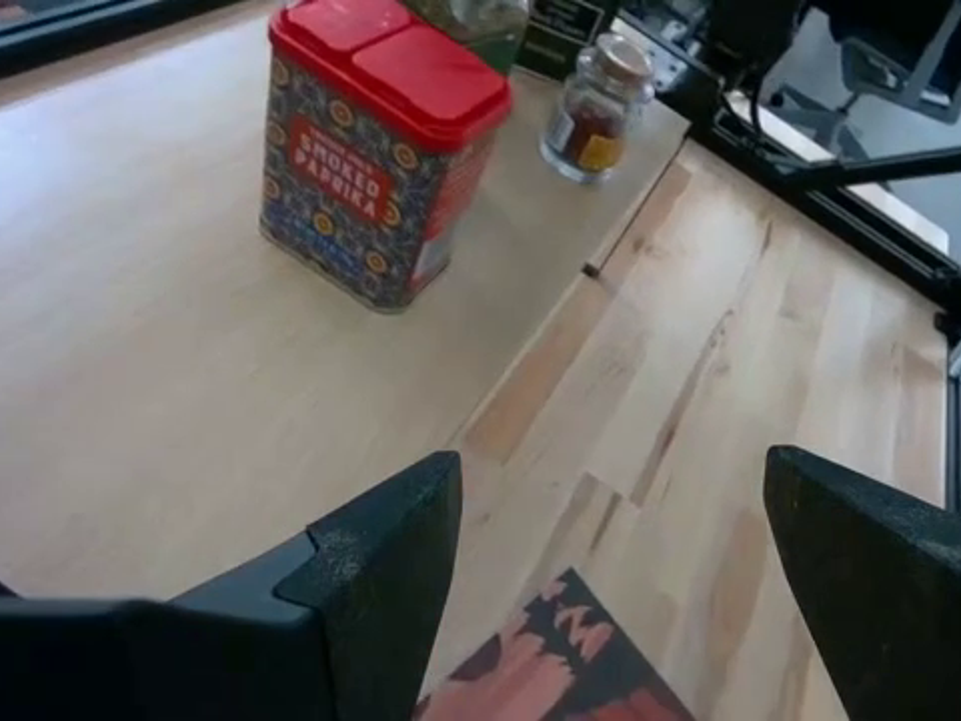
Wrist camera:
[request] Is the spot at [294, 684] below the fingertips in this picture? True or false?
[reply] true
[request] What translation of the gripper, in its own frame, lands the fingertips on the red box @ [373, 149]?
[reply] 61 mm left / 51 mm up / 101 mm forward
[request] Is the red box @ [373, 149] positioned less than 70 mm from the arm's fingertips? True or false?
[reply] false
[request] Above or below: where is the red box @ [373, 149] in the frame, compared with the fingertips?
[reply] above
